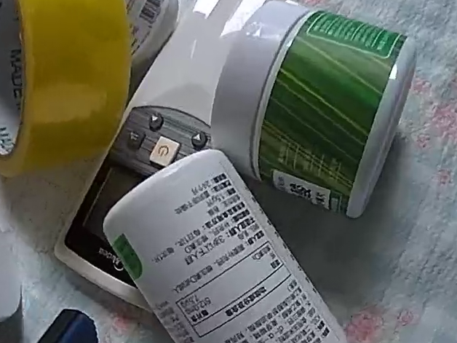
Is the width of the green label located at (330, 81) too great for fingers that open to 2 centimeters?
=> yes
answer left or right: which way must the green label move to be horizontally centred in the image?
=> left
